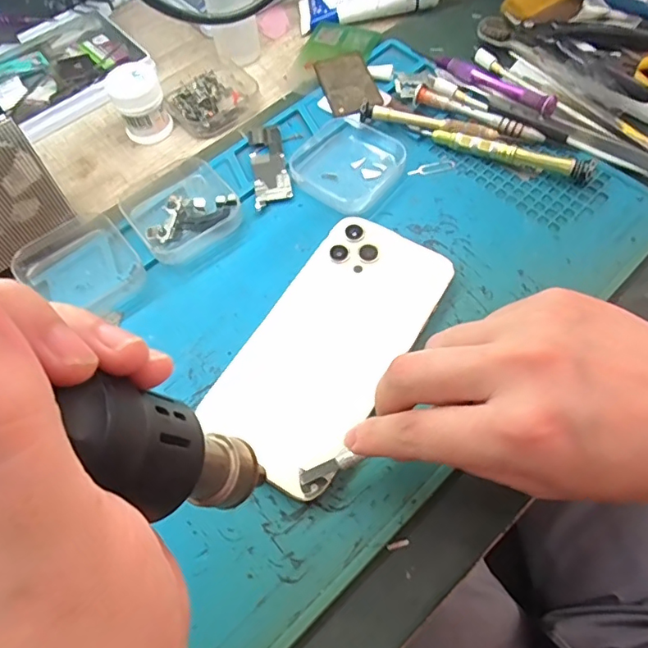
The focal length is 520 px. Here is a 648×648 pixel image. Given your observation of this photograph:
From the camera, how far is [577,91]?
36.5cm

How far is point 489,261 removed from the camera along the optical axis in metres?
0.312

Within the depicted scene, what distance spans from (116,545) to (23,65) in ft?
1.475

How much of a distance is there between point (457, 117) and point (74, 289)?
279 millimetres

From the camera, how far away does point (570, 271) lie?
0.306 meters

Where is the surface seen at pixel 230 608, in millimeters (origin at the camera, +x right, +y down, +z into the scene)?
(-42, 127, 231)

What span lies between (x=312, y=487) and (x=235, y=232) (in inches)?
6.53

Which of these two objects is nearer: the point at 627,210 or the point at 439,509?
the point at 439,509

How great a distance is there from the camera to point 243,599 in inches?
9.16

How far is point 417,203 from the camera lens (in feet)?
1.098

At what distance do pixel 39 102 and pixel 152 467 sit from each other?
36.7cm

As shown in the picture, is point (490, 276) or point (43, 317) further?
point (490, 276)

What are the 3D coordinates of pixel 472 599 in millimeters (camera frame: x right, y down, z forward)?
(120, 221, 416)

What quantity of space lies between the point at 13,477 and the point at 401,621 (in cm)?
19.4

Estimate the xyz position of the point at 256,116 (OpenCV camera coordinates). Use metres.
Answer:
(-0.051, -0.155, 0.387)

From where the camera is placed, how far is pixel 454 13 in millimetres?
429

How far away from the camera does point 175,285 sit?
312 millimetres

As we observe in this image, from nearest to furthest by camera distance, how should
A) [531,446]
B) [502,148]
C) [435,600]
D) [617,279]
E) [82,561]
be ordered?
[82,561] < [531,446] < [435,600] < [617,279] < [502,148]

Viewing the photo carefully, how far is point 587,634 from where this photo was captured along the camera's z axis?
408 mm

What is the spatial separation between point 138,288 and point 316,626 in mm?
206

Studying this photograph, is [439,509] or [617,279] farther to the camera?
[617,279]

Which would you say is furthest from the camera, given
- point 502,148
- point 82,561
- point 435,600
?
point 502,148

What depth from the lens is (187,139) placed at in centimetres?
37.8
